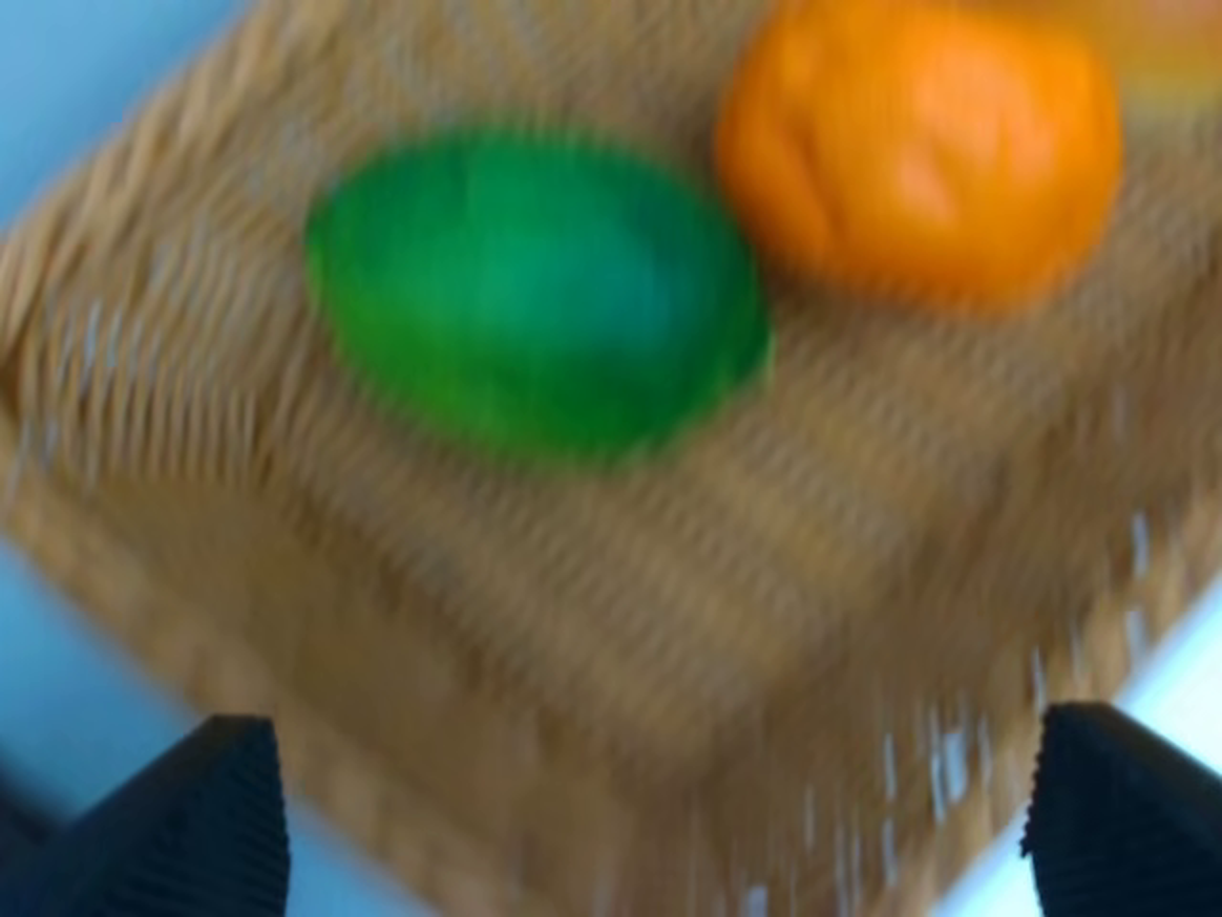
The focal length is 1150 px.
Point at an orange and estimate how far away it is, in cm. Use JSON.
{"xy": [927, 144], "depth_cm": 17.1}
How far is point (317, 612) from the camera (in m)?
0.228
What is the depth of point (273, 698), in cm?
19.3
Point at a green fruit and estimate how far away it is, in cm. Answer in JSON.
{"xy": [535, 287], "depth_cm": 20.1}
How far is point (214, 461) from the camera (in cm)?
24.6
